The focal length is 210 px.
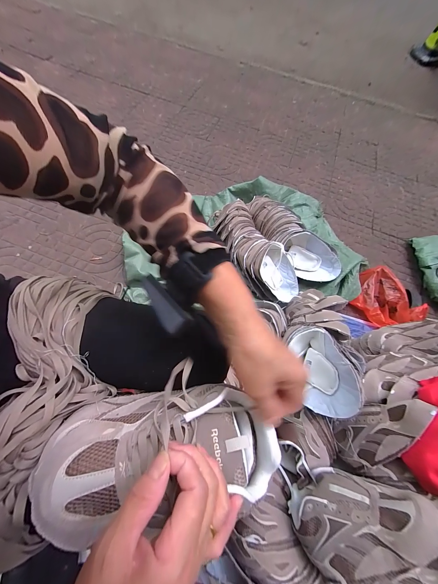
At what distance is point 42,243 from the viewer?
34.39 inches

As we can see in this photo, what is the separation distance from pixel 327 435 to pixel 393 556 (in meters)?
0.184

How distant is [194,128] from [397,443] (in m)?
1.664

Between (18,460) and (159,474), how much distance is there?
0.171 metres

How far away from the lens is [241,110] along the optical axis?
1.343 metres

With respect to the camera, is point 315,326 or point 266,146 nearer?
point 315,326

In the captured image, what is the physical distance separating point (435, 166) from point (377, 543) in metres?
1.635

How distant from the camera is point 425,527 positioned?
0.301 m

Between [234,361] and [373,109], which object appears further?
[373,109]

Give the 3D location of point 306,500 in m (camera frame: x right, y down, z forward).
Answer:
(0.163, 0.388, 0.391)

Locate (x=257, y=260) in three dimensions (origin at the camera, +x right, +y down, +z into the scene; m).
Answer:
(0.132, -0.110, 0.720)

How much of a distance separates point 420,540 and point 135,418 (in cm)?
44.1

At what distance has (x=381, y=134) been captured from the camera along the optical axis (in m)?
1.216

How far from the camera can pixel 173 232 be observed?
19.0 centimetres

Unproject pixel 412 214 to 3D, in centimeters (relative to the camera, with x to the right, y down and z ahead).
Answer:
(96.8, -38.7, 104.8)

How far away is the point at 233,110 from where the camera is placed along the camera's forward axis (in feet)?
4.393

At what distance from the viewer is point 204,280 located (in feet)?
0.624

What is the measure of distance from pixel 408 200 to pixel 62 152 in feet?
4.827

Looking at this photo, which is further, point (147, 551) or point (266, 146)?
point (266, 146)

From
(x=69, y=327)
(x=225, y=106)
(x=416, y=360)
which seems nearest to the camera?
(x=69, y=327)

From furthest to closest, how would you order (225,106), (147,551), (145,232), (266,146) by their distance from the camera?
(225,106)
(266,146)
(145,232)
(147,551)

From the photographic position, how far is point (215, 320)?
0.680 feet

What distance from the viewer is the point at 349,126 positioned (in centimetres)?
125.1
